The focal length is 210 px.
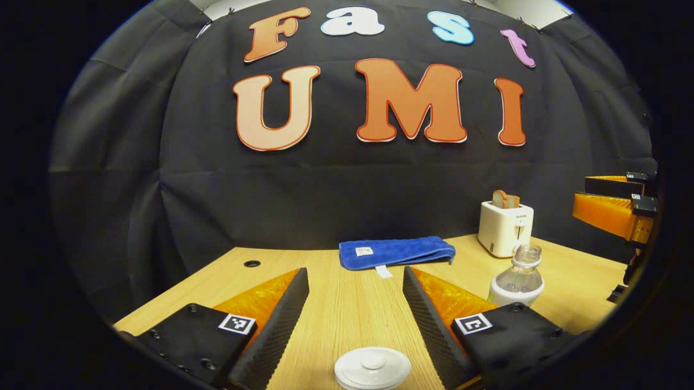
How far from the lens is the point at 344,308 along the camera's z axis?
1.218 ft

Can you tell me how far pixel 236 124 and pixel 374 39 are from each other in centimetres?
58.0

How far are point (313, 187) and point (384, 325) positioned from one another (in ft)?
1.58

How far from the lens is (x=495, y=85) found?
1.624 feet

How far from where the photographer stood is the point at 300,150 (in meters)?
0.61

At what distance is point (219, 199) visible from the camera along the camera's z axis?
24.94 inches

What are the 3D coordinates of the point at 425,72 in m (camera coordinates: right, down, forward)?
(0.254, -0.451, 0.518)

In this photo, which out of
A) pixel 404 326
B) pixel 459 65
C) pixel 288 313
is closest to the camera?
pixel 288 313

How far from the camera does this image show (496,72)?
0.48 m

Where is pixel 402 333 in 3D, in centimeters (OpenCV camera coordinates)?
(9.3, 27.6, 27.2)

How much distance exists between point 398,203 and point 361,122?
0.31 meters

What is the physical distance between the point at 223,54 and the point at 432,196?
3.262 ft

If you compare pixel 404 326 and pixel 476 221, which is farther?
pixel 476 221

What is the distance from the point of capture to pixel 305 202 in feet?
2.14

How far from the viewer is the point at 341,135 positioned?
0.59 meters

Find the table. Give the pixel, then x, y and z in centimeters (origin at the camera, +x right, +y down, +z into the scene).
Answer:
[354, 309], at (1.2, 27.1, 36.6)

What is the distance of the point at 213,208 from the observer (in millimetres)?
636

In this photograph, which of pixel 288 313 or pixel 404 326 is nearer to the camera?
pixel 288 313
